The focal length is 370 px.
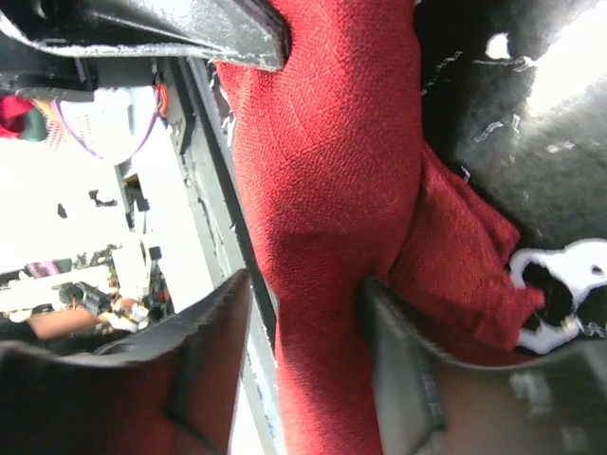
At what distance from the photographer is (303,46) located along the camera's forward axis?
0.087 meters

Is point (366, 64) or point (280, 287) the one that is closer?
point (366, 64)

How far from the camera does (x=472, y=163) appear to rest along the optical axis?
0.102 meters

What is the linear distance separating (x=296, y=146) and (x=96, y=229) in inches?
119.44

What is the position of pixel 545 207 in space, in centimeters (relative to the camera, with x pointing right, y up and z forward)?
(5.7, 0.6, 8.8)

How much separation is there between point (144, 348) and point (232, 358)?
1.60 inches

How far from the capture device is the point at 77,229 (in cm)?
268.1

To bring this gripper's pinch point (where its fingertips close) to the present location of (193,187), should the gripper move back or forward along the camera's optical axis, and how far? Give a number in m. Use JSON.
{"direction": "forward", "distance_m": 0.223}

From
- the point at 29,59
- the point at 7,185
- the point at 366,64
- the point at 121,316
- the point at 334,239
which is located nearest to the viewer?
the point at 366,64

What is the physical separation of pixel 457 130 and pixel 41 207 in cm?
313.7

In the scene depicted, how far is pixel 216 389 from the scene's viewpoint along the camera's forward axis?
92mm

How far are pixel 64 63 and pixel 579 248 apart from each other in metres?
0.367

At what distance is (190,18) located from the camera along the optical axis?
86mm

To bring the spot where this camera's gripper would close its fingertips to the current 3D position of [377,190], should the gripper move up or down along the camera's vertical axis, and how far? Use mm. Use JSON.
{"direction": "up", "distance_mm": 30}

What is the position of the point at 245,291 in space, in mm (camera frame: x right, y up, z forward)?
(-22, -21, 131)

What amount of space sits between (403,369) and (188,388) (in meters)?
0.044

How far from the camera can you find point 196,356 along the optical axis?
7.6cm

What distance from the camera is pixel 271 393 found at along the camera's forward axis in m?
0.306

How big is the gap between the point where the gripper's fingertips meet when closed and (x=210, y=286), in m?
0.291

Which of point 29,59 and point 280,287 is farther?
point 29,59

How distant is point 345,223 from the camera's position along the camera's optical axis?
10.1cm

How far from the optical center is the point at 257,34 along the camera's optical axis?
0.086m

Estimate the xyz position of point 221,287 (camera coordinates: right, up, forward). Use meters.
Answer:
(-0.028, -0.019, 0.123)

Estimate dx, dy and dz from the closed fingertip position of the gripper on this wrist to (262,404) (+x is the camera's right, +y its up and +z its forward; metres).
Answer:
(-0.039, -0.135, 0.182)

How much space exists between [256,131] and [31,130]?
2.478 feet

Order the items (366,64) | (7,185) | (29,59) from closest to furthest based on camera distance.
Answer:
(366,64) → (29,59) → (7,185)

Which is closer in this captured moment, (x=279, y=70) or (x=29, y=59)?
(x=279, y=70)
